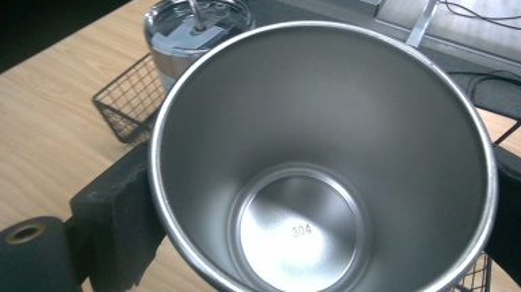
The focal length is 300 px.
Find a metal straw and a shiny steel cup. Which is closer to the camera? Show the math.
Metal straw: at (199, 26), depth ≈ 23.5 cm
Shiny steel cup: at (324, 166), depth ≈ 11.6 cm
Depths: 11.6 < 23.5
Answer: shiny steel cup
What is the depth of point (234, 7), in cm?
24.6
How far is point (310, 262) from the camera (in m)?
0.098
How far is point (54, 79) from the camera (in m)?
0.419
